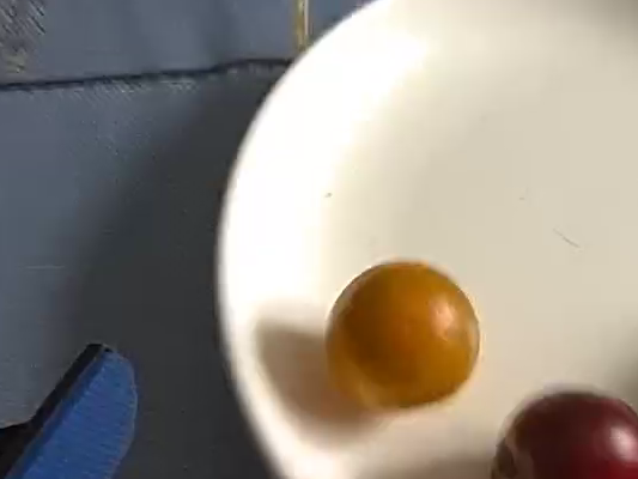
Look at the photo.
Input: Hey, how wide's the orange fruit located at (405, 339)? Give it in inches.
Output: 1.4 in.
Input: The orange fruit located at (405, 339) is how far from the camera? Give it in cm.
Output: 16.6 cm.
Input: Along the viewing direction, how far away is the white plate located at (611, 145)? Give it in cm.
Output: 25.5 cm.
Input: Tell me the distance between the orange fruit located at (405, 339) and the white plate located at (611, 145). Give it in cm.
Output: 12.3 cm.
